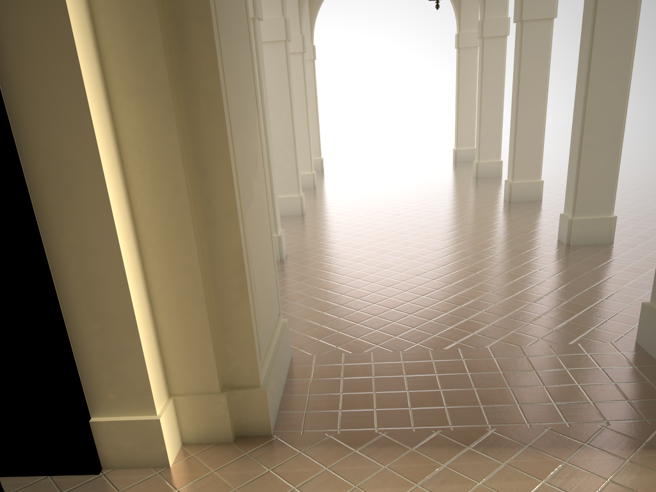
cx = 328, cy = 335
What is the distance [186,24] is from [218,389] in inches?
98.5

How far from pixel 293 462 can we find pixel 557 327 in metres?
3.53

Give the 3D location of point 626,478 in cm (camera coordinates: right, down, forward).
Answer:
(201, 96, 378)

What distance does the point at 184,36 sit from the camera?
11.4 feet

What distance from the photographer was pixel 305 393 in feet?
16.9

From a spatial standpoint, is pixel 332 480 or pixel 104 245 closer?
pixel 104 245

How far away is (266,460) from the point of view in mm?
4243

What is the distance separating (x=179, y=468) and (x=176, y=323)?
1.09m

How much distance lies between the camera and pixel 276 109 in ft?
39.5

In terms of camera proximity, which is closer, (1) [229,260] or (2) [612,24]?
(1) [229,260]

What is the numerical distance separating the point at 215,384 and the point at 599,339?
3.94 m

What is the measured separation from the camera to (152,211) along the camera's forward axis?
3.82 metres

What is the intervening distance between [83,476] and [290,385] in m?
1.93

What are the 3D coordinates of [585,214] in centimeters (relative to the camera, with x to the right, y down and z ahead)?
(406, -191, 885)

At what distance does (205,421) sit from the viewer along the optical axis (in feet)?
14.5

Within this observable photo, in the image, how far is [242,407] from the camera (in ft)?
14.6

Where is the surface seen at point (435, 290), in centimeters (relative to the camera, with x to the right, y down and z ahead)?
(144, -60, 749)

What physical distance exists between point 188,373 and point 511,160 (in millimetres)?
10362

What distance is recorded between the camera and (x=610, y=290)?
7.04 metres

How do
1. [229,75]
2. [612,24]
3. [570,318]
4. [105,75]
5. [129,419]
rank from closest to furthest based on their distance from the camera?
1. [105,75]
2. [229,75]
3. [129,419]
4. [570,318]
5. [612,24]

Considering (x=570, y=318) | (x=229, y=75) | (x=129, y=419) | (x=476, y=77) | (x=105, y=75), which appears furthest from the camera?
(x=476, y=77)

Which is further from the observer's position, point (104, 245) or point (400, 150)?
point (400, 150)

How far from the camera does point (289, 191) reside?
1272 cm
